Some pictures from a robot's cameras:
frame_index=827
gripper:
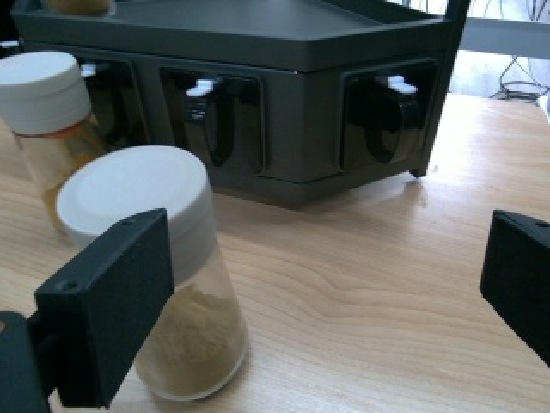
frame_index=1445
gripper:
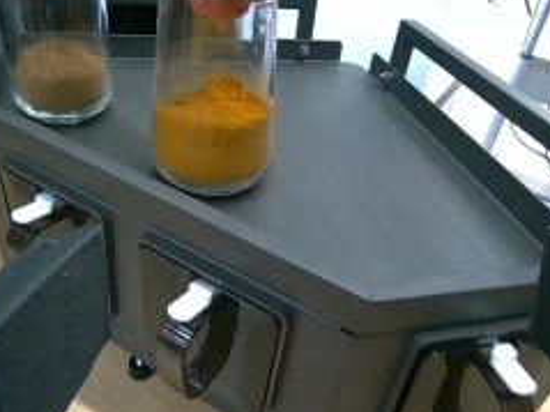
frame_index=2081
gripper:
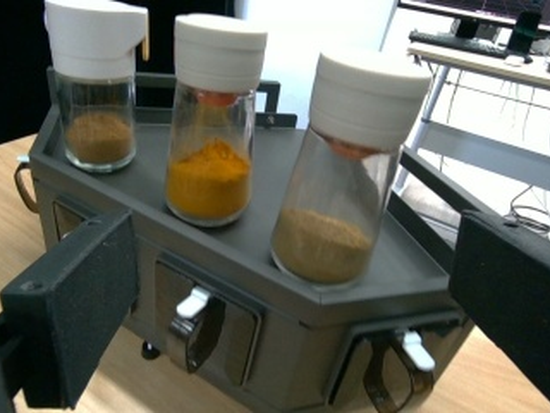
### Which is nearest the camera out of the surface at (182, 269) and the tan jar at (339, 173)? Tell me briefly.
the tan jar at (339, 173)

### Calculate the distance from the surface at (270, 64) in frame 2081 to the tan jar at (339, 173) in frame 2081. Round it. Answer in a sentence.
I'd say 1.72 m.

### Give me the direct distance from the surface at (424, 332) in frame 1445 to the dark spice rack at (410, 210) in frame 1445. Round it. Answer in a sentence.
It's about 0.09 m.

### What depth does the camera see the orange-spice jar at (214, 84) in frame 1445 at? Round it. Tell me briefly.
Estimated at 0.23 m.

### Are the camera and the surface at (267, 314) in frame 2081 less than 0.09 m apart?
No

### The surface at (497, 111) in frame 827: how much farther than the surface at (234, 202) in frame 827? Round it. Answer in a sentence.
It's 0.12 m deeper.

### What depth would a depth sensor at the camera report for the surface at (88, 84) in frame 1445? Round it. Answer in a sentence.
It's roughly 0.30 m from the lens.

